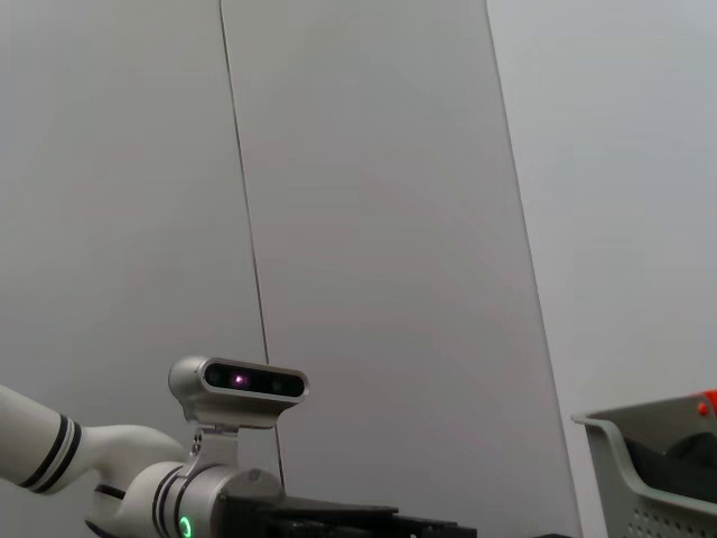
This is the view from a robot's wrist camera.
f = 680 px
Prompt: Not the pixel distance, the real one: how far is the surface at (438, 244) from the surface at (114, 386)? (Unit: inches)
Response: 17.0

Prompt: Does the surface at (438, 161) appear deeper in the image than the surface at (366, 455)?
Response: yep

Prompt: Camera distance of the surface at (558, 138)? (Unit: inches)
Response: 35.1

Prompt: Find the distance between the surface at (160, 45) and the camera. (Unit: inches)
Response: 32.0

Prompt: Please report the distance between the lens and the surface at (438, 244). (Unit: inches)
Response: 35.4

